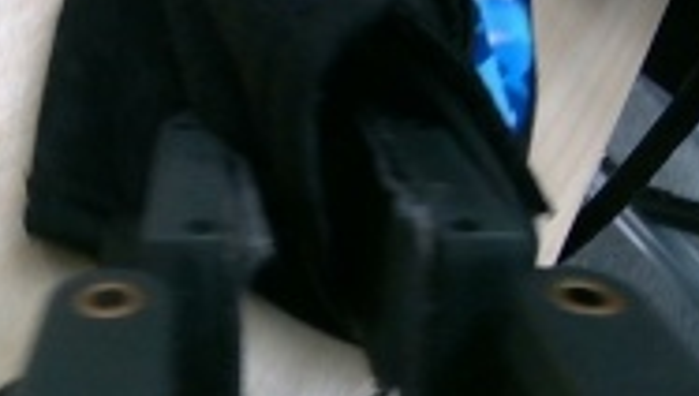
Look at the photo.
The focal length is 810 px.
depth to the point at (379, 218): 8.4 centimeters
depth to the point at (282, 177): 8.8 centimeters
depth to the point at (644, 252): 141.5 centimeters
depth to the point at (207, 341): 7.3 centimeters
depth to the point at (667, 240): 144.1 centimeters
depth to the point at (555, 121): 17.7 centimeters
